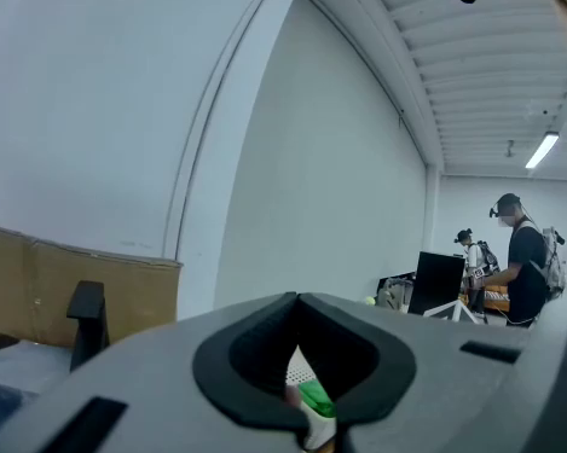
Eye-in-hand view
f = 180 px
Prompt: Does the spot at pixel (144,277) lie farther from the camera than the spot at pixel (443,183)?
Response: no

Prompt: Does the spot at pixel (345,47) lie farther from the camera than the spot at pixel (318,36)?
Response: yes

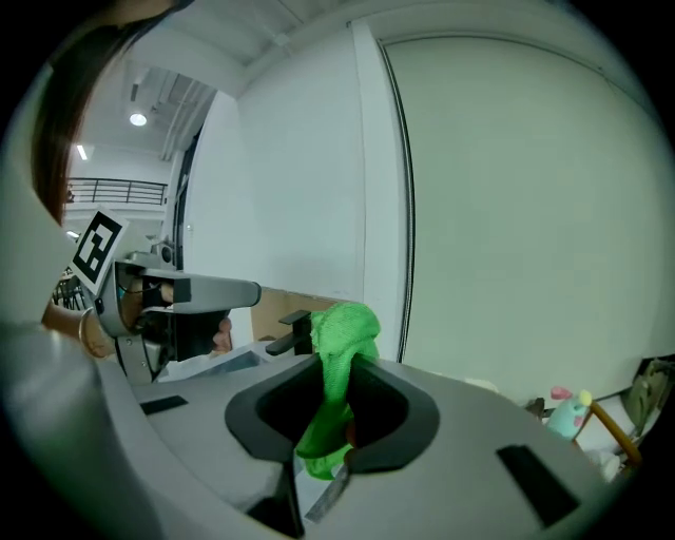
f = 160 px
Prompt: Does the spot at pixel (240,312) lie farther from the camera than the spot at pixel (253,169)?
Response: yes

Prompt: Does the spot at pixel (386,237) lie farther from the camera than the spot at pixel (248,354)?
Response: no

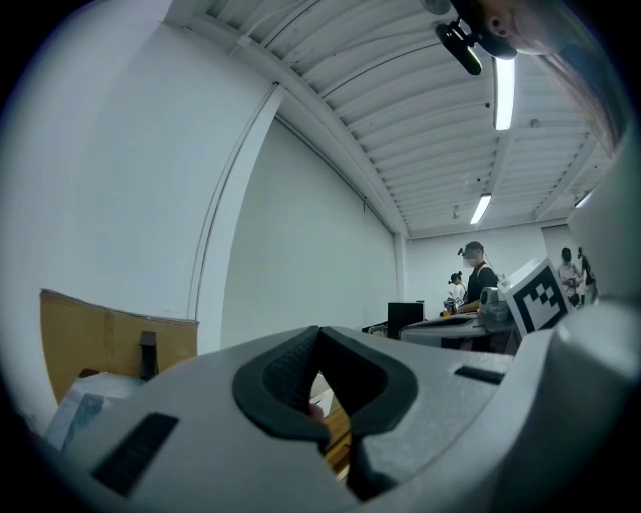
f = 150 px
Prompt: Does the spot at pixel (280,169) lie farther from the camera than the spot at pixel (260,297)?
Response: yes

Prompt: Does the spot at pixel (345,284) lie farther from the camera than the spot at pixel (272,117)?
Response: yes

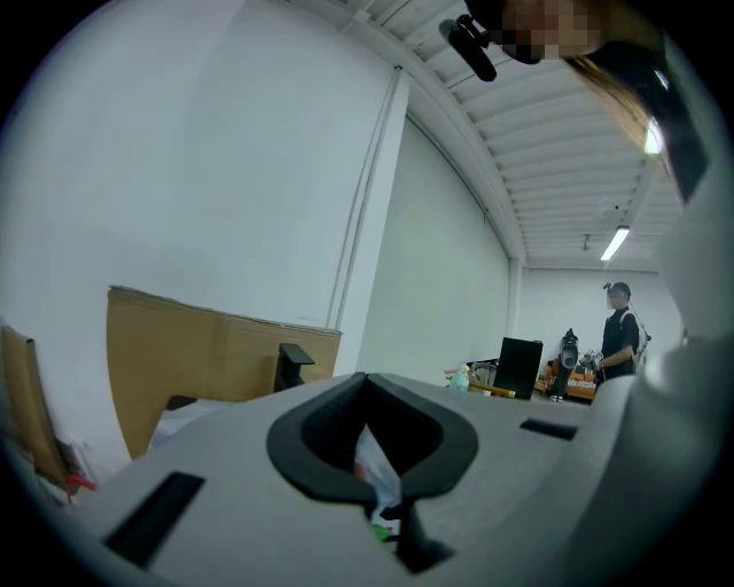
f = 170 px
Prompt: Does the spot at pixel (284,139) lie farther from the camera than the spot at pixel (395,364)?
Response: no

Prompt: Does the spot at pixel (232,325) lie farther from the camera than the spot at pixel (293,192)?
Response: no

